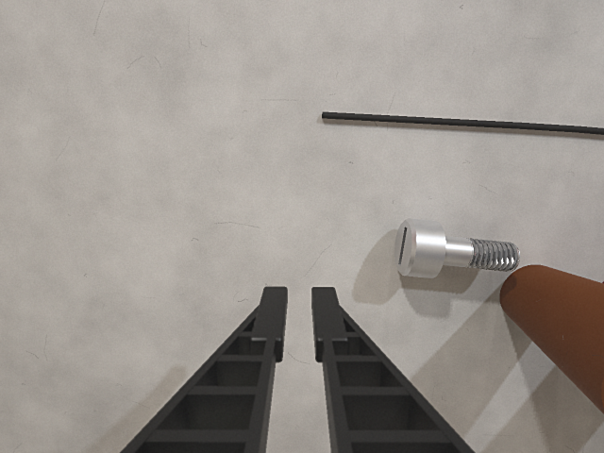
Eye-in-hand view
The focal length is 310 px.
Given the cup at (562, 322) and the surface at (145, 137), return the one farther from the camera. Reply in plain English.
Of the pair the cup at (562, 322) and the surface at (145, 137), the one farther out is the surface at (145, 137).
Would you say the bolt at (428, 250) or the surface at (34, 391) is farther from the camera? Reply in plain English.
Comparing the bolt at (428, 250) with the surface at (34, 391), the object at greater depth is the surface at (34, 391).
Now determine: the surface at (563, 28) or the surface at (51, 386), which is farther from the camera? Reply in plain English.
Of the surface at (563, 28) and the surface at (51, 386), the camera is farther from the surface at (51, 386).
At what distance from the camera does the surface at (10, 228) appear in inches? A rough figure will do. Reply in plain English.
The surface at (10, 228) is at a depth of 9 inches.
